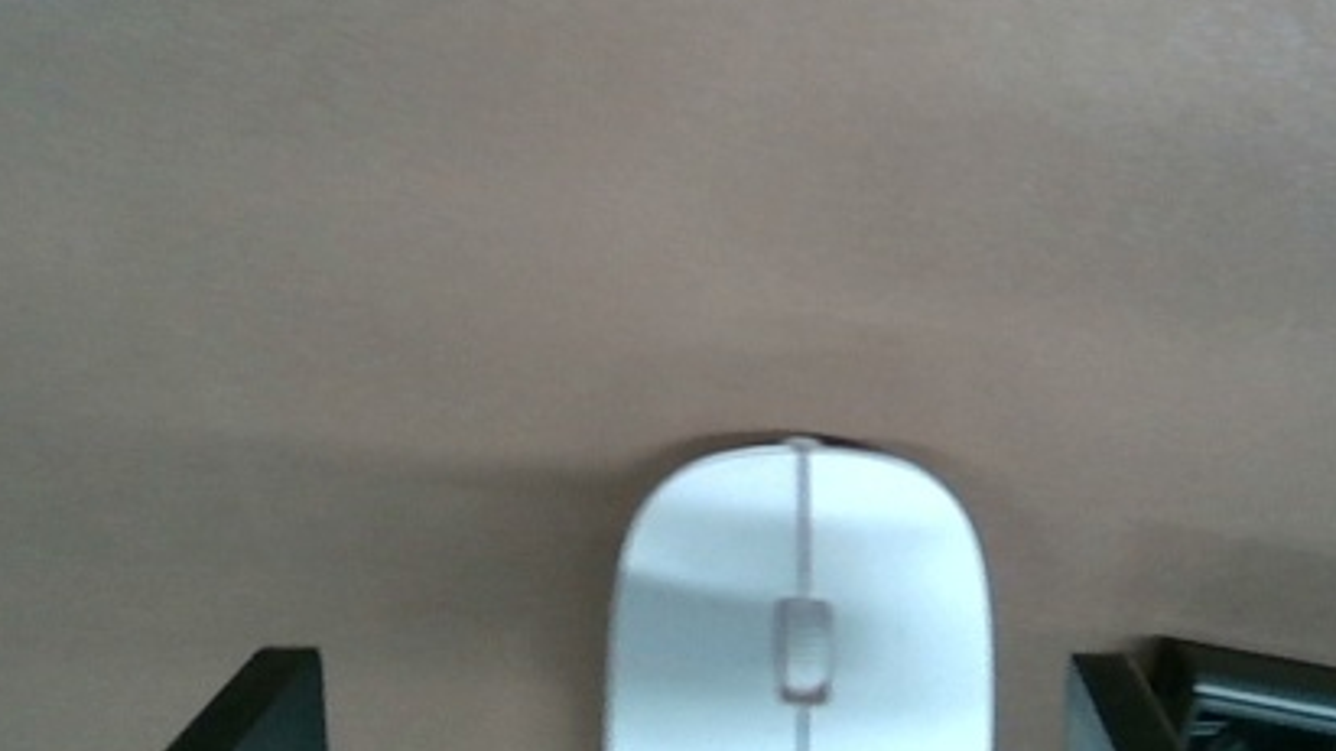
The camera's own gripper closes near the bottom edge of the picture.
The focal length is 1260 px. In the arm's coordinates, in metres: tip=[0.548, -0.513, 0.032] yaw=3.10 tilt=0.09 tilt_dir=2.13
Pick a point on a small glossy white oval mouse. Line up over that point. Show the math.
Small glossy white oval mouse: pixel (801, 733)
Where the gripper would land: (696, 661)
Offset right in the picture ≈ 0.014 m
Offset up in the picture ≈ -0.010 m
Picture right, in the arm's axes = (cos(yaw), sin(yaw)) = (cos(3.10), sin(3.10)) = (-0.999, 0.042)
Picture up, in the arm's axes = (-sin(yaw), cos(yaw)) = (-0.042, -0.999)
Move = offset right * picture right + offset up * picture up = 0.014 * (-0.999, 0.042) + (-0.010) * (-0.042, -0.999) = (-0.014, 0.011) m
Target = tip + move = (0.548, -0.513) + (-0.014, 0.011) = (0.534, -0.502) m
Length of the move = sqrt((-0.014)^2 + 0.011^2) = 0.018 m
Lined up to begin with (within 0.02 m)? 0.018 < 0.02, so yes
